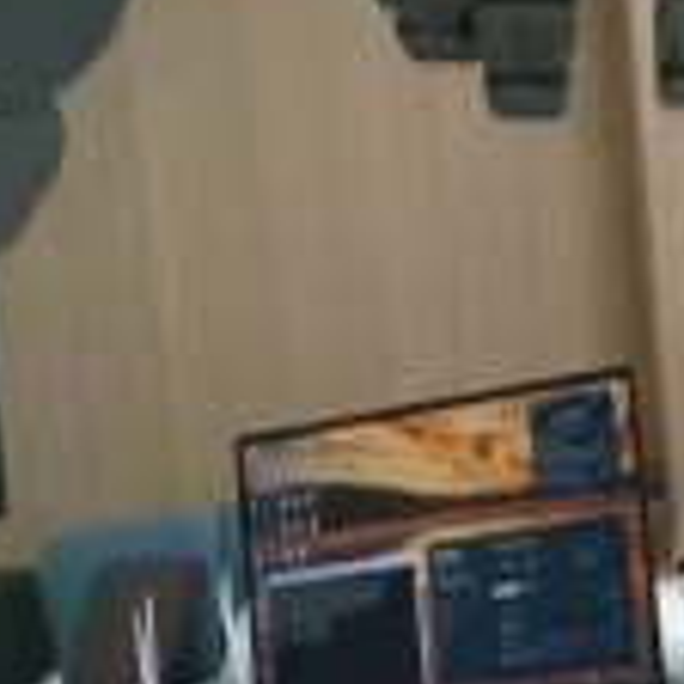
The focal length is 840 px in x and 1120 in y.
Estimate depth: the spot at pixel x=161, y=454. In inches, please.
109.7 inches
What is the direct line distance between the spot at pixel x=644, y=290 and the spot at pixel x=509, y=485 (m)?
1.650 metres
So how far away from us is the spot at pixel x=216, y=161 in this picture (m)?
2.774 metres
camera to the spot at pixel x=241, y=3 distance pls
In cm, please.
276.6 centimetres
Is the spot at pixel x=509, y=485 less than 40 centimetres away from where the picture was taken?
no
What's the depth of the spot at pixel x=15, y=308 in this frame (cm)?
285.6 centimetres
